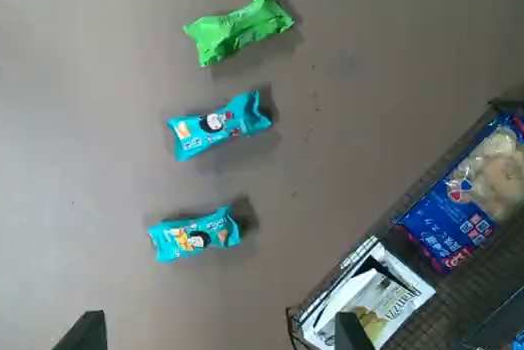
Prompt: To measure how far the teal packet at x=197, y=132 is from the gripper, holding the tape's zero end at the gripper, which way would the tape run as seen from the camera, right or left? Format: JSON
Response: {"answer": "left"}

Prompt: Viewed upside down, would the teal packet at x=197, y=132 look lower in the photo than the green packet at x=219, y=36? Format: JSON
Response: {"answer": "no"}

